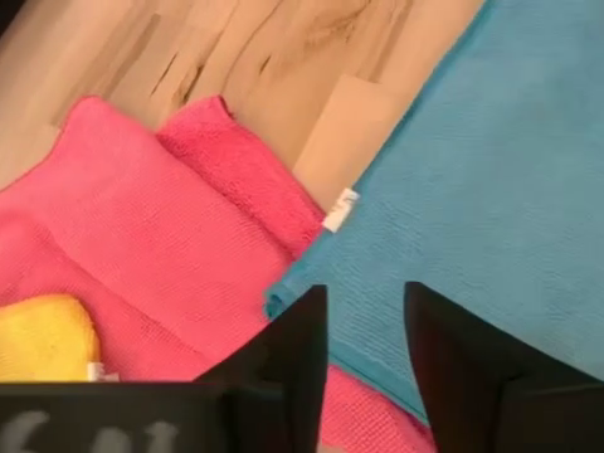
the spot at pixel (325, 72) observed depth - 225 mm
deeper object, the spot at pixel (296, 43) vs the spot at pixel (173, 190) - The spot at pixel (296, 43)
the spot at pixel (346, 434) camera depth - 160 mm
